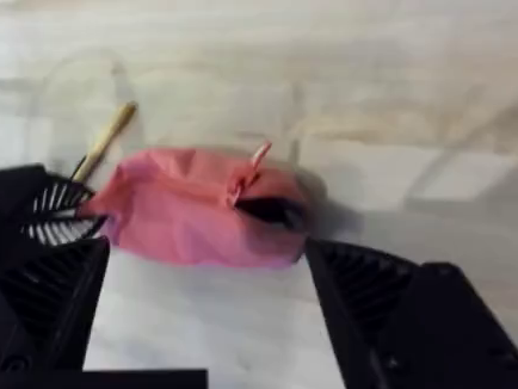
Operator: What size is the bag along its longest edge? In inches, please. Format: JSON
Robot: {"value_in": 7.4}
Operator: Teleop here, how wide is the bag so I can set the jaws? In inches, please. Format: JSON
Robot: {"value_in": 3.8}
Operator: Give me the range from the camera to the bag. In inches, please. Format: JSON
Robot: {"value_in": 13.1}
